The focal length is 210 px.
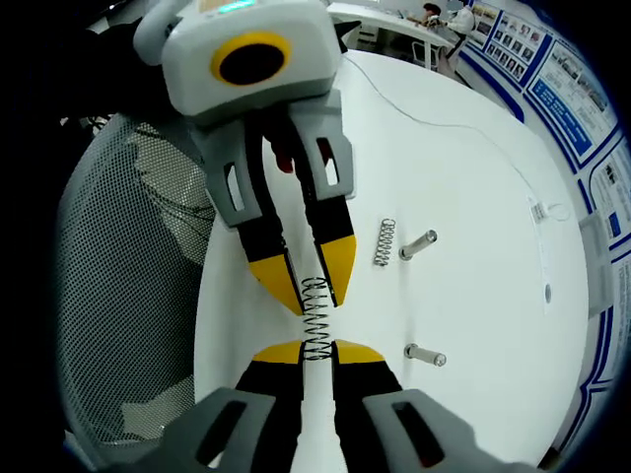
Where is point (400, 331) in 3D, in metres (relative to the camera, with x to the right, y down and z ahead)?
(0.086, 0.093, 0.195)

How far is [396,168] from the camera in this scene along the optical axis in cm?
26.2

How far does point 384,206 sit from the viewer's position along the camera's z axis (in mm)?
240

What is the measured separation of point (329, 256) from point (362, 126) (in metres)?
0.264

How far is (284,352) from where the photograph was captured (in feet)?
0.290

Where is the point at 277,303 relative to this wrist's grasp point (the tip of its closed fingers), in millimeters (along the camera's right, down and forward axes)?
(-46, -3, 73)

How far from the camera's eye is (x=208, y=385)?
6.42 inches

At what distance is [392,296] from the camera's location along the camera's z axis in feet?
0.678

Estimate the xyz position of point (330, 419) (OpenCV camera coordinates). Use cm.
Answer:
(1.2, 18.4, 16.0)

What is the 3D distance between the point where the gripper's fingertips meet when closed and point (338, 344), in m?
0.026

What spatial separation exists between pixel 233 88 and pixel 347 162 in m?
0.069

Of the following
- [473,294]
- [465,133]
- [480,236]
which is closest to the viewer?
[473,294]

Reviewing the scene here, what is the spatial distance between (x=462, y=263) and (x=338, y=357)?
0.225 meters

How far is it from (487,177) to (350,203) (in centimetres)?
28.8

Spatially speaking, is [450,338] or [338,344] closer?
[338,344]

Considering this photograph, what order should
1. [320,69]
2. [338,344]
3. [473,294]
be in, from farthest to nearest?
1. [473,294]
2. [338,344]
3. [320,69]

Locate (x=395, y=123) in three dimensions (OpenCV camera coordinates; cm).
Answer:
(13.0, -20.5, 29.6)

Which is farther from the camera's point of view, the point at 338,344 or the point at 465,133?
the point at 465,133

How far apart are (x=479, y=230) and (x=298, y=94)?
0.297m

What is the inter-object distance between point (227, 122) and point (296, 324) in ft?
0.589

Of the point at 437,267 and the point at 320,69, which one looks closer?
the point at 320,69

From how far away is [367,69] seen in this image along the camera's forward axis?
372 millimetres

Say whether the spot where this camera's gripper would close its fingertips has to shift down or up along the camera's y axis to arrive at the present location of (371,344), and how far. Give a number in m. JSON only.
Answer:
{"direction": "down", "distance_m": 0.041}

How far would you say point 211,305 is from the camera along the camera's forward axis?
7.59 inches

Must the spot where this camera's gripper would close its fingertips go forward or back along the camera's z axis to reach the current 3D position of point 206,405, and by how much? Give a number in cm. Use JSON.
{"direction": "back", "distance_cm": 8.2}

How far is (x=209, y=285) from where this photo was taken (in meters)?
0.200

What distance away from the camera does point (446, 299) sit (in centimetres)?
20.7
